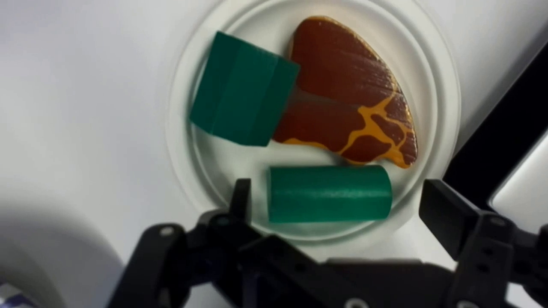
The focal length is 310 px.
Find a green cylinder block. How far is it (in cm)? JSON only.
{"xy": [329, 193], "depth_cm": 16.3}
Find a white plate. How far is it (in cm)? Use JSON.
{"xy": [448, 81], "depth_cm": 17.1}
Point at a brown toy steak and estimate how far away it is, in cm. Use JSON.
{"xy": [343, 94], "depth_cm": 16.3}
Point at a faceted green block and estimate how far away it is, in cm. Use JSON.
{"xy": [245, 90], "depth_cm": 13.7}
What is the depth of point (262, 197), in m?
0.178
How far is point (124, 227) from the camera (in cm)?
17.6
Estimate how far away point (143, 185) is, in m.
0.171
